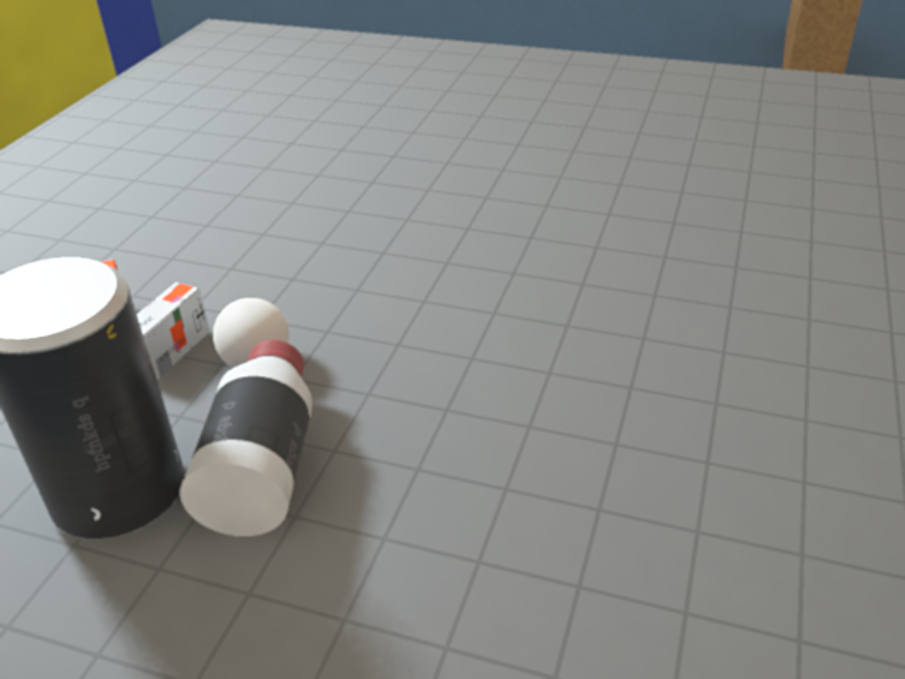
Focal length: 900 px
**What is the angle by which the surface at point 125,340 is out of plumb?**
0°

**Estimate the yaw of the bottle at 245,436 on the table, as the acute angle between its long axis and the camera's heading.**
4°

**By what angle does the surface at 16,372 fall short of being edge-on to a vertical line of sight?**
0°

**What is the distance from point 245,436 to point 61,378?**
8.4 cm

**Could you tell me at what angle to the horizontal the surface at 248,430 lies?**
13°

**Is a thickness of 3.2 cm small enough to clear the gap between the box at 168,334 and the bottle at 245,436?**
Yes

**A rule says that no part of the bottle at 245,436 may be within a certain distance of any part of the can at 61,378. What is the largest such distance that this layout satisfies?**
1.1 cm

